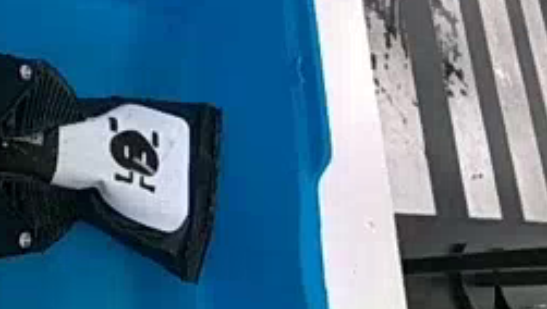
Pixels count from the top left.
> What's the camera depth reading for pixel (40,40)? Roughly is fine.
approximately 21 cm
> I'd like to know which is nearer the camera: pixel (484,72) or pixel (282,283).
pixel (282,283)
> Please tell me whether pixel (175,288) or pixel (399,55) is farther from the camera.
pixel (399,55)
